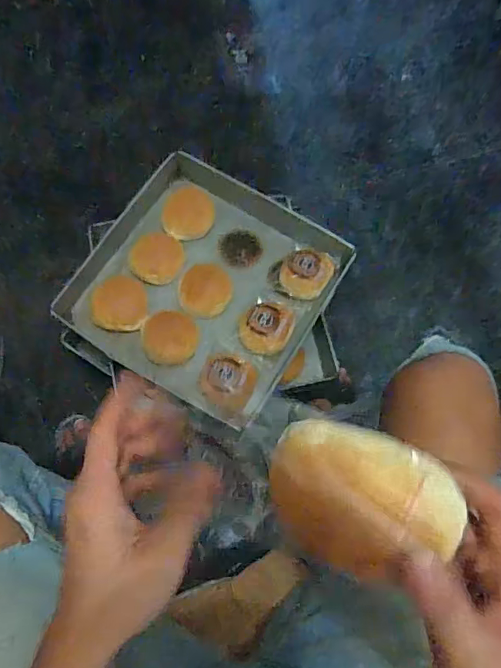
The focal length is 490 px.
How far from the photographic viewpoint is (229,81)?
1308mm

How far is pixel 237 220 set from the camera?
1016mm

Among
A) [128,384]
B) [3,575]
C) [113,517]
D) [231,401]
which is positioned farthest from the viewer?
[231,401]

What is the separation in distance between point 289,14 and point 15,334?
102.7 centimetres

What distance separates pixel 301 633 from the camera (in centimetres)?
44.4

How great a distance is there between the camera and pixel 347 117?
4.195 ft

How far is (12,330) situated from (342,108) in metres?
0.921

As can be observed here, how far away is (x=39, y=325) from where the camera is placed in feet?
3.326

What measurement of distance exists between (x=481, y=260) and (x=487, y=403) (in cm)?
74.2

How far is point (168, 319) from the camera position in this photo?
36.33 inches

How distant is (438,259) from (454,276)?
0.177 ft

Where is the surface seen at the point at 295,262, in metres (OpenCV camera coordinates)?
(0.080, -0.125, 0.940)

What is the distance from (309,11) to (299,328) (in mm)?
884

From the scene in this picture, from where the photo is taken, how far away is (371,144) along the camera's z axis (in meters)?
1.254

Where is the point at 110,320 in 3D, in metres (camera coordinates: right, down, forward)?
(-0.254, -0.020, 0.882)

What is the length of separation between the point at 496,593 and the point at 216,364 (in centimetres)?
62.9

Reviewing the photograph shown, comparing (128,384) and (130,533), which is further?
(128,384)

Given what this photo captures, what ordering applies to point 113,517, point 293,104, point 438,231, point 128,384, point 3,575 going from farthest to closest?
point 293,104, point 438,231, point 3,575, point 128,384, point 113,517

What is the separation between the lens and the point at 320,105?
128.8 cm

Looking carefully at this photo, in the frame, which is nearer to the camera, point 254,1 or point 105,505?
point 105,505

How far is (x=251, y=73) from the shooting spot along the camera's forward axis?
4.323 ft

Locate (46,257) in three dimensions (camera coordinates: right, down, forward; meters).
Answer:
(-0.438, -0.158, 1.056)

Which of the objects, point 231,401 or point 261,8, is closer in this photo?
point 231,401
